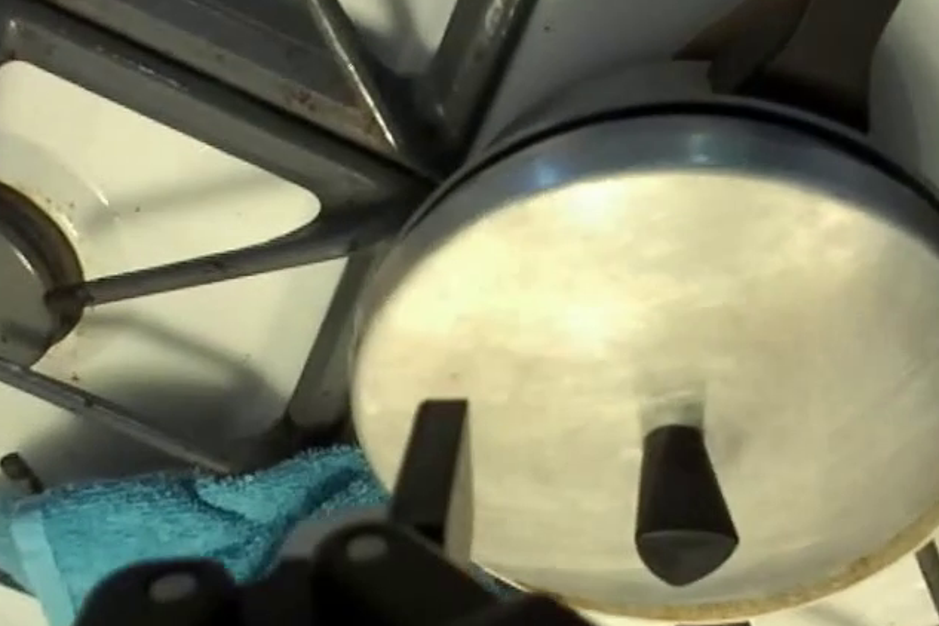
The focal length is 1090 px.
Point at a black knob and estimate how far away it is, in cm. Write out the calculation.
Location: (684, 527)
Edges: (650, 434), (699, 578)
Size in the image = √((699 − 650)² + (578 − 434)²) = 152 px
Real size ≈ 3.3 cm
Depth = focal length × real size ÷ size in the image = 1090 × 3.3 ÷ 152 = 23.7 cm
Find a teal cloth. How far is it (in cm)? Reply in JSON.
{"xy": [64, 534], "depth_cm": 33.8}
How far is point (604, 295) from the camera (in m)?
0.23
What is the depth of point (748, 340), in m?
0.23
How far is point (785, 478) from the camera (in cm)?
26.1
